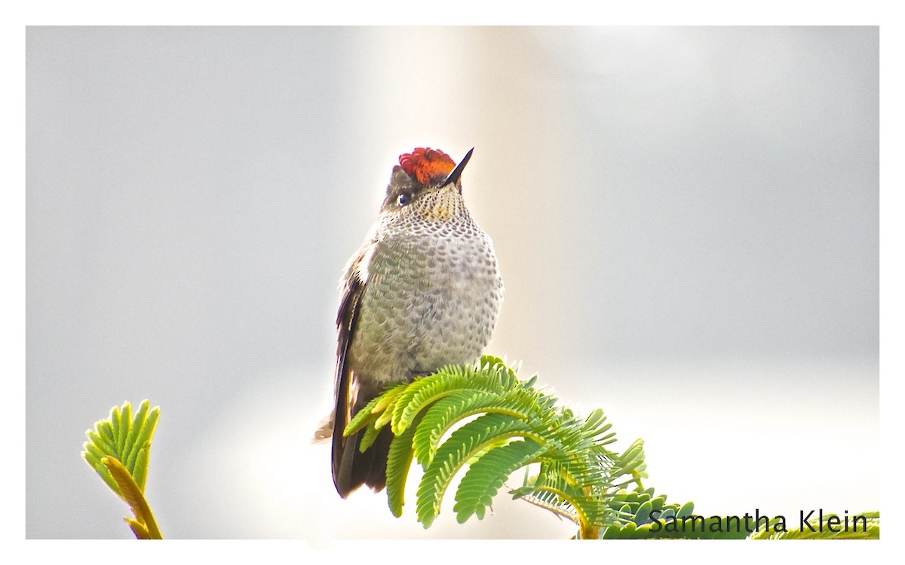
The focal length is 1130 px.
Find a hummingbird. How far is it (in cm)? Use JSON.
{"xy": [409, 302], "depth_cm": 28.2}
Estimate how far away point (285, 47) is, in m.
0.362
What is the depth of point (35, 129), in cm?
33.7
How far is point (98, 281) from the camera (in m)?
0.347
